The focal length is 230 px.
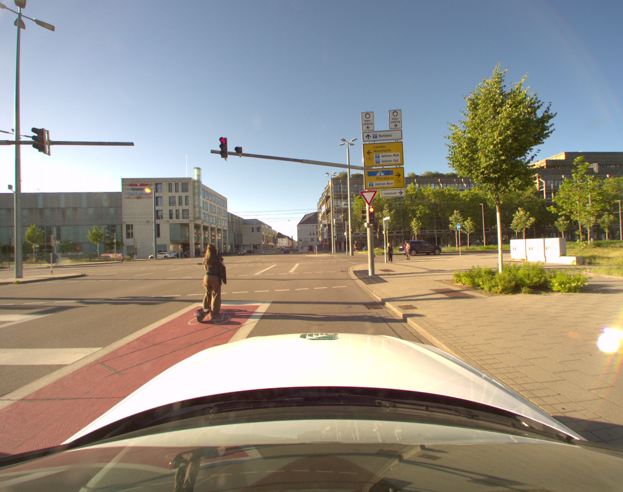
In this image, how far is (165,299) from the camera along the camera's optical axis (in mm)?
6847

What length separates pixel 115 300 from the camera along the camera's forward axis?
6.86 meters

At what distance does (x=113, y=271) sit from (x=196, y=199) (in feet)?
166

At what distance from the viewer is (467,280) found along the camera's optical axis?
7312 millimetres

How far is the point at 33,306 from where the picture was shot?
6.34 metres

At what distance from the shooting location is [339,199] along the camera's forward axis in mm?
67308

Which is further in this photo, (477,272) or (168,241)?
(168,241)

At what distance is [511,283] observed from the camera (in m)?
6.80

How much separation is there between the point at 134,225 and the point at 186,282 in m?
65.2

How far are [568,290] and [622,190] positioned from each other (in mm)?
92273

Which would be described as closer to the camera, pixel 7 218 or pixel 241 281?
pixel 241 281

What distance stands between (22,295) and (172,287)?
4384 millimetres

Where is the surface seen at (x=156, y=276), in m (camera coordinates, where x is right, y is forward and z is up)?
(-8.75, 12.81, -1.74)

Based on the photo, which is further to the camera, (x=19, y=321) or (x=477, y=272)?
(x=477, y=272)

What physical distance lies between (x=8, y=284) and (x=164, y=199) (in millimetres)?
58434

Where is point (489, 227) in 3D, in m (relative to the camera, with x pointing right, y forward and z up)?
(51.81, 69.52, 5.09)

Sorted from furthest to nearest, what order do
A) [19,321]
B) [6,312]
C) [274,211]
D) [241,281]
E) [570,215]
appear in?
[274,211] > [570,215] > [241,281] > [6,312] > [19,321]

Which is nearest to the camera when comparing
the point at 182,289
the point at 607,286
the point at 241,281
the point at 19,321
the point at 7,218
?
the point at 19,321

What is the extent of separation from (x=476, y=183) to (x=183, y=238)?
69526 mm

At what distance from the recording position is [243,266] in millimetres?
18577

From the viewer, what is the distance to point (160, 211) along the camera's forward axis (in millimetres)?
61525

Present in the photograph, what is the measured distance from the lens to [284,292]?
7634 millimetres

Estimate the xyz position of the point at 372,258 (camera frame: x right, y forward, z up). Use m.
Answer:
(5.74, 23.57, -1.43)
